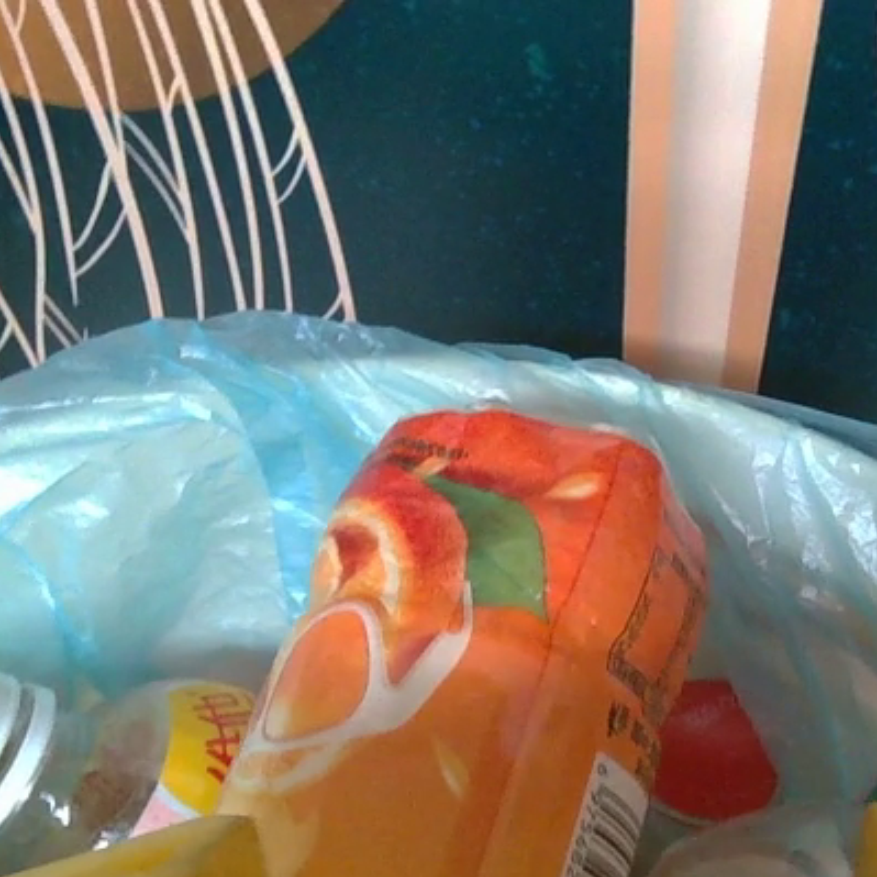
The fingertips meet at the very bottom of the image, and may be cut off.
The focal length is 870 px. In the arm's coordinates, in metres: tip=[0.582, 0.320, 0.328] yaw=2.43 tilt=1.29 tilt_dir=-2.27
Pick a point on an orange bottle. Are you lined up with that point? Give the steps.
Orange bottle: at (497, 662)
Where the gripper would land if it went straight down: (557, 859)
Gap right in the picture ≈ -0.006 m
Gap up in the picture ≈ 0.017 m
Picture right, in the arm's axes = (cos(yaw), sin(yaw)) = (cos(2.43), sin(2.43)) = (-0.757, 0.653)
Picture up, in the arm's axes = (-sin(yaw), cos(yaw)) = (-0.653, -0.757)
Move = gap right × picture right + gap up × picture up = -0.006 × (-0.757, 0.653) + 0.017 × (-0.653, -0.757) = (-0.007, -0.017) m
New position = tip + move = (0.582, 0.320) + (-0.007, -0.017) = (0.575, 0.303) m
Distance to move = √((-0.007)² + (-0.017)²) = 0.018 m
Lined up (within 0.02 m)? 0.018 < 0.02, so yes
